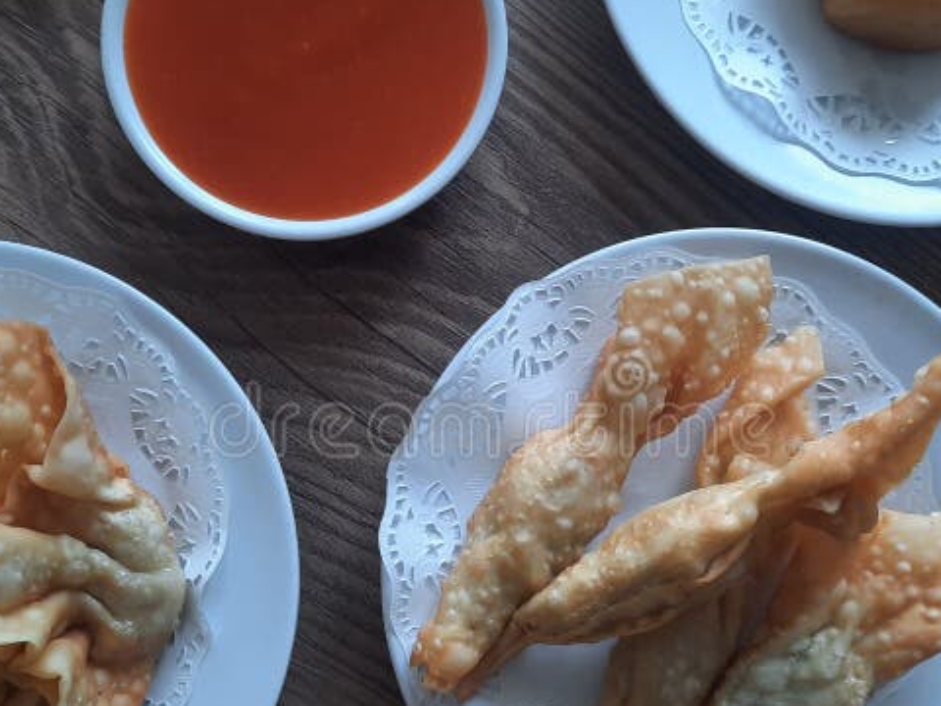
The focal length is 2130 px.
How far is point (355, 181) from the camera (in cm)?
53.2
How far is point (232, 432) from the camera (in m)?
0.52
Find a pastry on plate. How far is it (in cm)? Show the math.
Position in the image: (594, 450)
Opposite edges: (422, 665), (759, 257)
Size in the image = sqrt((759 - 422)**2 + (665 - 257)**2) = 529 px
Real size ~ 12.9 cm
Depth = focal length * real size / size in the image = 2130 * 12.9 / 529 = 51.9 cm
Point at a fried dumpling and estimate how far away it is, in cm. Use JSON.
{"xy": [736, 514], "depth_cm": 49.4}
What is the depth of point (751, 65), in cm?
55.2
